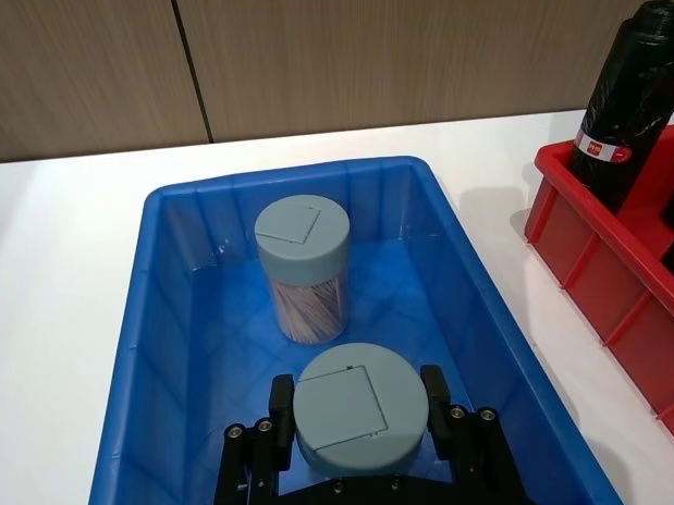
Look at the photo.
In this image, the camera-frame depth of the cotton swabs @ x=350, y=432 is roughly 154 millimeters.
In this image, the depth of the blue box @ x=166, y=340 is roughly 218 millimeters.
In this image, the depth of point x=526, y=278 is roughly 304 millimeters.
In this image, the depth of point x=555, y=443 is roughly 157 millimeters.
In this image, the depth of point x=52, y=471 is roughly 219 millimeters.
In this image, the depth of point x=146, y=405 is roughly 178 millimeters.
